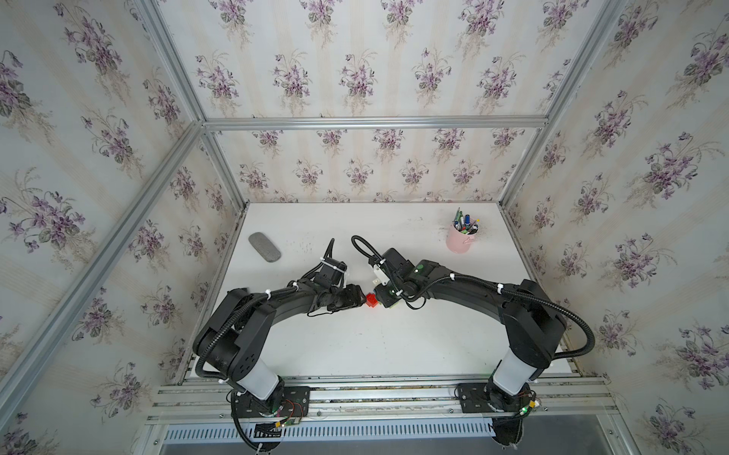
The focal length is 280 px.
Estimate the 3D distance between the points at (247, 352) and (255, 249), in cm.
65.2
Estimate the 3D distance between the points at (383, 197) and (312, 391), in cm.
79.6
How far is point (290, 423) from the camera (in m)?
0.698
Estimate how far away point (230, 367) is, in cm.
43.5
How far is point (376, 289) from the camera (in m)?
0.775
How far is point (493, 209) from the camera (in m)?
1.226
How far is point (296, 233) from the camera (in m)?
1.116
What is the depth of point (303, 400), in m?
0.734
